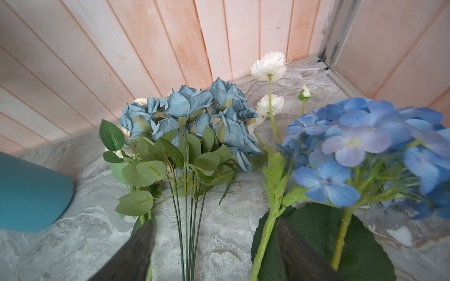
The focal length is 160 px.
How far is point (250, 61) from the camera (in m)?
0.377
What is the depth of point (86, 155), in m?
0.355
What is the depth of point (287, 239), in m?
0.086
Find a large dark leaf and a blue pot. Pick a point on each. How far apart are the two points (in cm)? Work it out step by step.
Large dark leaf: pixel (366, 264), depth ≈ 16.2 cm
Blue pot: pixel (36, 190), depth ≈ 24.7 cm
Offset in the image plane ≈ 44.0 cm
Depth offset = 24.7 - 16.2 = 8.5 cm
Straight-line distance = √(offset in the image plane² + depth offset²) = √(44.0² + 8.5²) = 44.8 cm
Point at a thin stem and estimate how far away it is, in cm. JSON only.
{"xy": [347, 215], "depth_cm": 17.3}
